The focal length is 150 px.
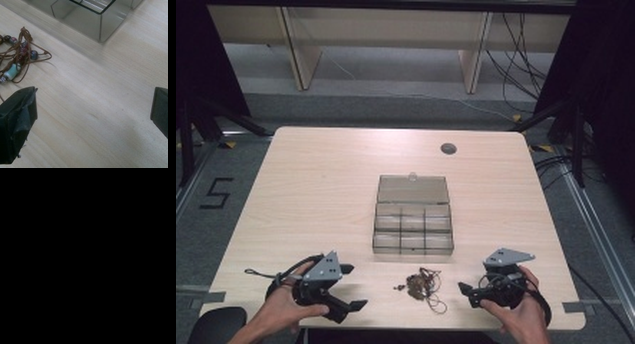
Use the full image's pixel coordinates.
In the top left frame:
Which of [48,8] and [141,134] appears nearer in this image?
[141,134]

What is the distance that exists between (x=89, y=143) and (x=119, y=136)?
0.03 metres

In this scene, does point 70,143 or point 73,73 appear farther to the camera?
point 73,73

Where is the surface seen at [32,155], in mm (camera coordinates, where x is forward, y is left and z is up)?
(121, 41, -57)

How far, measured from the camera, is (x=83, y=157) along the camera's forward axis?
0.388 ft

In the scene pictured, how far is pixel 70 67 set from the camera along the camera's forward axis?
6.01 inches

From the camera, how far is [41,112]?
135mm

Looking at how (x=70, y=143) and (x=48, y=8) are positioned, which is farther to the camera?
(x=48, y=8)

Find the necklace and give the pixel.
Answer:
(3, 57)

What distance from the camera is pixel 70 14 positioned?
5.83 inches

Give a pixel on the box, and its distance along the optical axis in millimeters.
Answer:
(99, 21), 124 millimeters

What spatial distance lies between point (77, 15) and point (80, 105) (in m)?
0.08

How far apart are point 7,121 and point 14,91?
0.304 ft

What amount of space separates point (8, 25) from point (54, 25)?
59 millimetres

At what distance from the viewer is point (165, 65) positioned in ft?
0.49

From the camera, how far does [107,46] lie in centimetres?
16.1

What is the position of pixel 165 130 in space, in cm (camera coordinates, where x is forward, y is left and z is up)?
(8.4, -4.4, -2.5)

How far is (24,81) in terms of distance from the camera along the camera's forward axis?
14.9cm

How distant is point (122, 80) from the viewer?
5.66 inches
